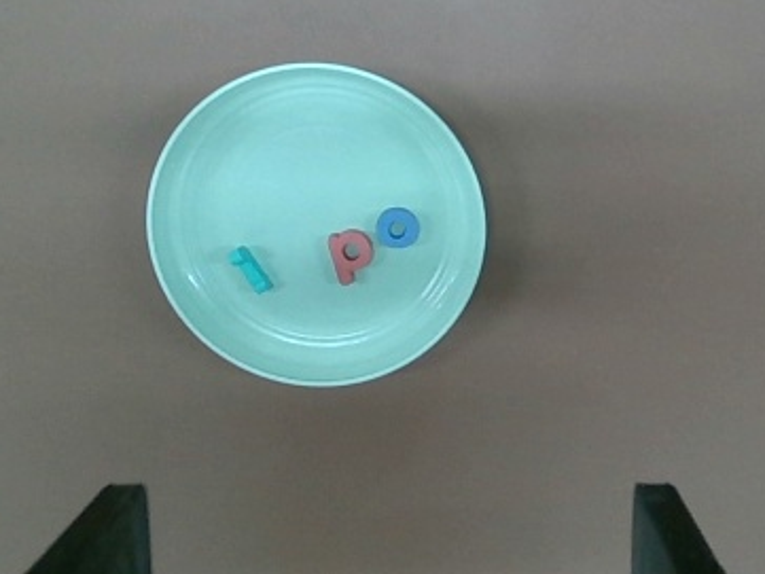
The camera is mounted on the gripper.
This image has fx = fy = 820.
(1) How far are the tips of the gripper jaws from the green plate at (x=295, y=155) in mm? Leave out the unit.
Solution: 348
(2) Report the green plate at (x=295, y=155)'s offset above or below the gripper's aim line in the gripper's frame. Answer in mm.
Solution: up: 54
